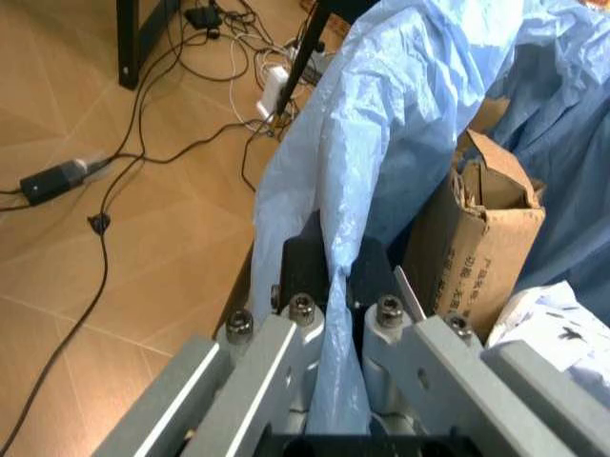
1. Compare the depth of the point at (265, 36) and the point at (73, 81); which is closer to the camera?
The point at (73, 81)
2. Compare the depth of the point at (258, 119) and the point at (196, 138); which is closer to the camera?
The point at (196, 138)
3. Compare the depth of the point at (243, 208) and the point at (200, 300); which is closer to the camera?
The point at (200, 300)
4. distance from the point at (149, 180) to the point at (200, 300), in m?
~0.341 metres
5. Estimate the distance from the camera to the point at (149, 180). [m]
~0.949 metres
